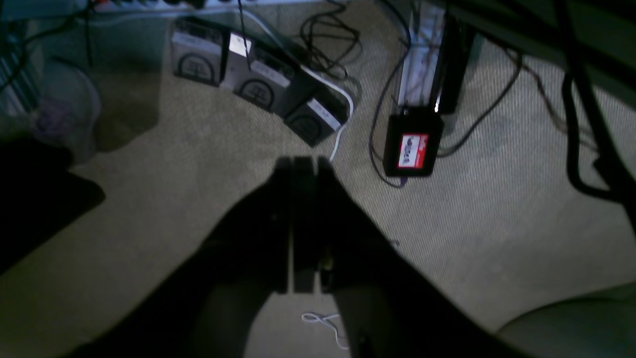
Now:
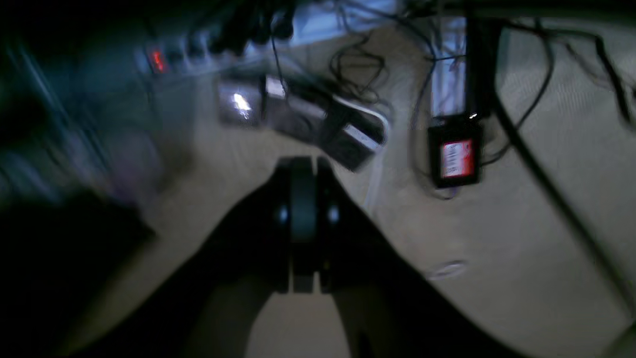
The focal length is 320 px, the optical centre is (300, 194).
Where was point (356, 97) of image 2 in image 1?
[324, 70]
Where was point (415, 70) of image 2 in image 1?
[389, 51]
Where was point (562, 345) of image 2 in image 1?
[473, 319]
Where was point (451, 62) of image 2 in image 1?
[425, 51]
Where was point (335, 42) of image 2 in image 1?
[309, 6]
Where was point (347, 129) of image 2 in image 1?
[310, 102]
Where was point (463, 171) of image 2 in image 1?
[416, 164]
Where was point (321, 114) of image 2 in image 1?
[285, 84]
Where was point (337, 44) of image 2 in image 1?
[312, 9]
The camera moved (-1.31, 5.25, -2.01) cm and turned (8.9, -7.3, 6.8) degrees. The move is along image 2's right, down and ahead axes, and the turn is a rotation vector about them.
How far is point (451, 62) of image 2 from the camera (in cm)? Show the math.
Same point in image 1: (425, 51)
Lens distortion: small
Without the rotation = (425, 51) rotated by (-8.9, 7.3, -6.8) degrees = (450, 85)
Disparity in y = 85 - 62 = 23 px
Pixels from centre = 85 - 194 = -109 px
Depth = (focal length * move down - pixels from centre * move ahead) / disparity = (320 * 5.25 - (-109) * (-2.01)) / 23 = (1680 - 219.09) / 23 = 1460.91 / 23 = 63.5 cm
